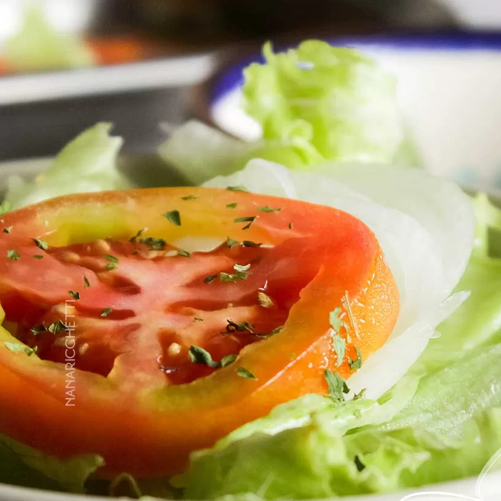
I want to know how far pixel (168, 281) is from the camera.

About 10.7 inches.

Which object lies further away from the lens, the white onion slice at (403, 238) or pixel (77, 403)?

The white onion slice at (403, 238) is further.

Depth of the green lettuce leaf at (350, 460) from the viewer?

Roughly 9.6 inches from the viewpoint.

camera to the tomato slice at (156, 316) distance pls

10.4 inches or so.

